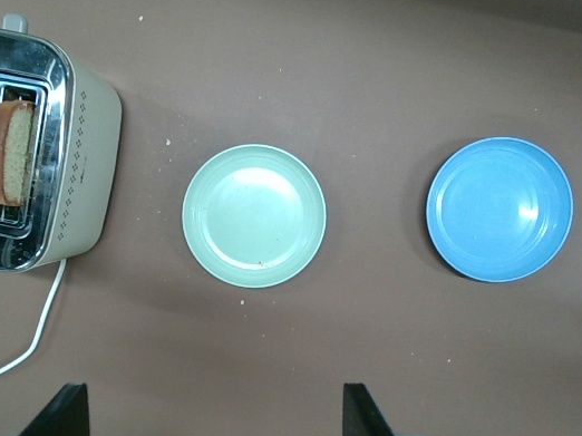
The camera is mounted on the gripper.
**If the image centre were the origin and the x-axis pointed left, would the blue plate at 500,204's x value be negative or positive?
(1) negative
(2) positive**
(1) negative

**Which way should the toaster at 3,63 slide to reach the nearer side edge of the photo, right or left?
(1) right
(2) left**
(2) left

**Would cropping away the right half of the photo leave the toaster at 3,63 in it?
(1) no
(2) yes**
(2) yes

